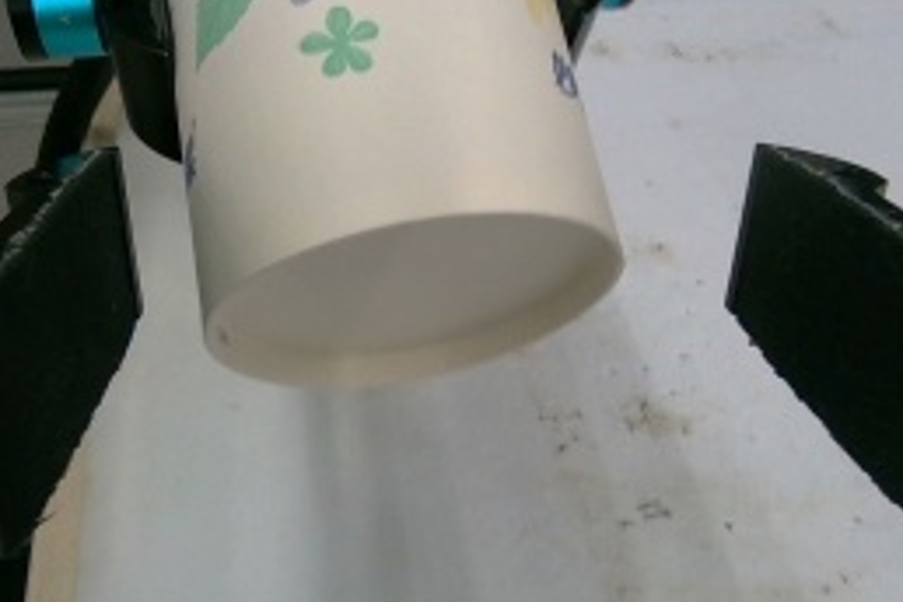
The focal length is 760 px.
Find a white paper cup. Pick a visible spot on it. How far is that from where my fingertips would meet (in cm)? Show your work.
Where the fingertips would meet: pixel (433, 274), depth ≈ 11.2 cm
White paper cup: pixel (407, 246), depth ≈ 9.4 cm
Ahead = object depth − fingertip depth = 9.4 − 11.2 = -1.8 cm
Right of the fingertips ≈ -0.5 cm
Down from the fingertips ≈ -0.4 cm
Total distance = √(ahead² + right² + down²) = √((-1.8)² + (-0.5)² + (-0.4)²) = 1.9 cm
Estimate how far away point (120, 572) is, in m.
0.206
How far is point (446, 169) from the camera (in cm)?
9.0
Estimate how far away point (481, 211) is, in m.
0.089
